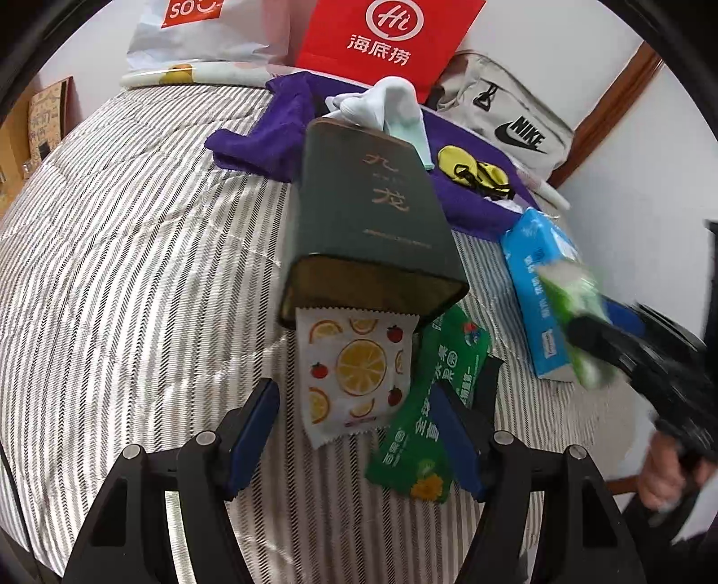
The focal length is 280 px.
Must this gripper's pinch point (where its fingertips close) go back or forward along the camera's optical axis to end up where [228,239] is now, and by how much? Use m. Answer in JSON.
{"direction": "forward", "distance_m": 0.023}

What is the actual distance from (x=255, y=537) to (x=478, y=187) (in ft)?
1.152

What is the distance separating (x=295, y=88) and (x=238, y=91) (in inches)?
4.87

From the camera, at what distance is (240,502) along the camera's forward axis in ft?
0.313

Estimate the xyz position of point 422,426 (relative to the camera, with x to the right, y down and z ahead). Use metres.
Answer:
(0.037, 0.062, 0.137)

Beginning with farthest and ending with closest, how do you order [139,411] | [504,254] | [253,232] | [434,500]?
[504,254]
[253,232]
[434,500]
[139,411]

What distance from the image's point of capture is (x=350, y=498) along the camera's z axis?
11.3 centimetres

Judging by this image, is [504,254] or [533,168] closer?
[504,254]

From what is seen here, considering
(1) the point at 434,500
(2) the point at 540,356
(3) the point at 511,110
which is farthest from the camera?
(3) the point at 511,110

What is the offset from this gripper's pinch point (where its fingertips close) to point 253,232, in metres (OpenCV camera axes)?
(-0.064, -0.085, 0.031)

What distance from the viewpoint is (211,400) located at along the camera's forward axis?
0.369 feet

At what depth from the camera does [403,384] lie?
0.468ft

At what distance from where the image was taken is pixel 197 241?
0.475ft

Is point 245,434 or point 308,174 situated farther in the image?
point 308,174

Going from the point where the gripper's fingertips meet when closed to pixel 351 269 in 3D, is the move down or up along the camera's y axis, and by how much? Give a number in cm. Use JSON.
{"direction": "up", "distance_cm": 5.0}

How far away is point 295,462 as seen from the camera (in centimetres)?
11.4

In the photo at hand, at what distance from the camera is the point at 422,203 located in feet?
0.418

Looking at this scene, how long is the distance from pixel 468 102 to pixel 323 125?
392 mm

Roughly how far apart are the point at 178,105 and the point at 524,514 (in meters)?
0.408

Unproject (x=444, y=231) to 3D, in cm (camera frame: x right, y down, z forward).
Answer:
(4.3, -3.8, 12.3)

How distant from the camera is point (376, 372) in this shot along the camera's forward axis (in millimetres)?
132

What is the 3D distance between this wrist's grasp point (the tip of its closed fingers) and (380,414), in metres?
0.023

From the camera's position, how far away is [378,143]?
14.7 centimetres

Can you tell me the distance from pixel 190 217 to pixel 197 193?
0.079ft

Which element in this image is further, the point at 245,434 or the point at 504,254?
the point at 504,254

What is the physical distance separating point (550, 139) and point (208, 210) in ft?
2.029

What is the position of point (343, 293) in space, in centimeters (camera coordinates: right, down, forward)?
(-0.5, -0.7, 11.4)
